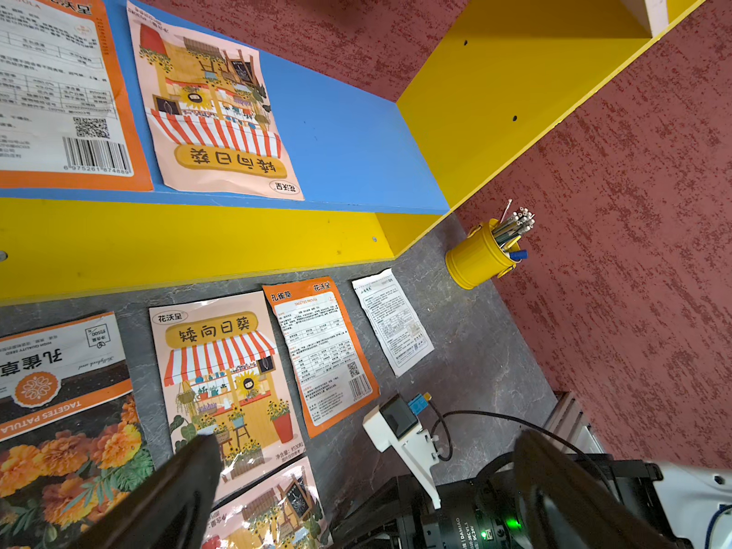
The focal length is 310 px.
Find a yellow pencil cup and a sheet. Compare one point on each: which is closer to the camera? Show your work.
Yellow pencil cup: at (477, 260), depth ≈ 60.2 cm
Sheet: at (331, 367), depth ≈ 38.3 cm
Comparison: 38.3 < 60.2
Closer: sheet
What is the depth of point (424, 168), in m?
0.46
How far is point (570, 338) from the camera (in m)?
0.70
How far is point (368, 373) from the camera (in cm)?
41.3
